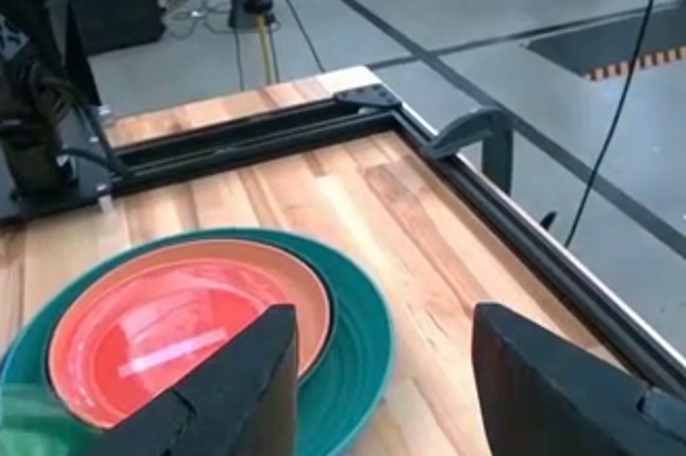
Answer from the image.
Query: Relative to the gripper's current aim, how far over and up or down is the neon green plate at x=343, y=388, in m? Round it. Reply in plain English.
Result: For the TCP to aim directly at the neon green plate at x=343, y=388, the required in-plane correction is 0.00 meters left and 0.19 meters down.
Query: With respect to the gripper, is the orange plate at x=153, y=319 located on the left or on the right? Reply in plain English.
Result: To bring the tool in line with the orange plate at x=153, y=319, nudge it left.
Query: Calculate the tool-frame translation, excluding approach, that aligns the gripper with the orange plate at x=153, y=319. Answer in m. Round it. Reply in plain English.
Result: The sideways and vertical offset from the gripper's axis to the orange plate at x=153, y=319 is 0.14 meters left and 0.19 meters down.
